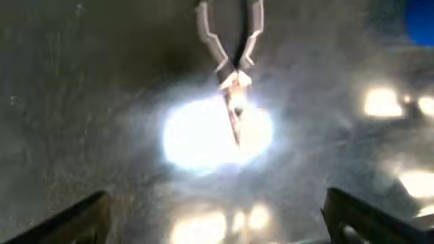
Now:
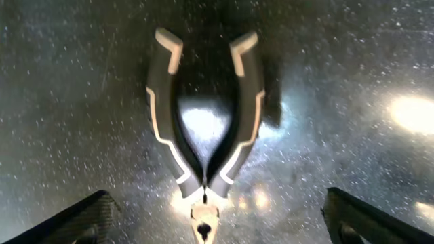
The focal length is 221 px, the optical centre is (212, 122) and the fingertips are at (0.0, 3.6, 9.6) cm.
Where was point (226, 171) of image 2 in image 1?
[249, 54]
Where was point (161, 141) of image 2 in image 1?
[209, 36]
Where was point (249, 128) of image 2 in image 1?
[259, 18]
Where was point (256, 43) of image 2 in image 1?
out of view
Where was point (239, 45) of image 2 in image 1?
out of view
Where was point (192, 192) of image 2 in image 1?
[228, 75]
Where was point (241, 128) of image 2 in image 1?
[253, 21]
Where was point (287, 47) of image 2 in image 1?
out of view
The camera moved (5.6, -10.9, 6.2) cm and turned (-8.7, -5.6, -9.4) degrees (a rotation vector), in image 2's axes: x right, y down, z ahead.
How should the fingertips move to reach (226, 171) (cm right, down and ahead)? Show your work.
Match in image 1: (249, 54)
Lens distortion: small
Without the rotation = (249, 54) rotated by (8.7, 5.6, 9.4) degrees = (289, 23)
Disparity in y = 23 − 171 = -148 px
Pixels from centre = 23 − 122 = -99 px
Depth = (focal length × move down − pixels from centre × move ahead) / disparity = (221 × (-10.9) − (-99) × 6.2) / (-148) = (-2408.9 − (-613.8)) / (-148) = -1795.1 / (-148) = 12.1 cm
Right of the camera = (x − centre x) × depth / focal length = (226 − 212) × 12.1 / 221 = 0.8 cm
Down from the camera = (y − centre y) × depth / focal length = (171 − 122) × 12.1 / 221 = 2.7 cm
From the fingertips = (right, down, depth) − fingertips = (0.8, 2.7, 12.1) − (0.0, 3.6, 9.6) = (0.8, -0.9, 2.5) cm
Would the fingertips close on that exact spot? no
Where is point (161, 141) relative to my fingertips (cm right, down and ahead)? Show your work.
Match in image 1: (209, 36)
Lens distortion: small
Without the rotation = (209, 36) rotated by (8.7, 5.6, 9.4) degrees = (249, -3)
Disparity in y = -3 − 141 = -144 px
Pixels from centre = -3 − 122 = -125 px
Depth = (focal length × move down − pixels from centre × move ahead) / disparity = (221 × (-10.9) − (-125) × 6.2) / (-144) = (-2408.9 − (-775)) / (-144) = -1633.9 / (-144) = 11.3 cm
Right of the camera = (x − centre x) × depth / focal length = (161 − 212) × 11.3 / 221 = -2.6 cm
Down from the camera = (y − centre y) × depth / focal length = (141 − 122) × 11.3 / 221 = 1.0 cm
From the fingertips = (right, down, depth) − fingertips = (-2.6, 1.0, 11.3) − (0.0, 3.6, 9.6) = (-2.6, -2.6, 1.7) cm
Would the fingertips close on that exact spot? no
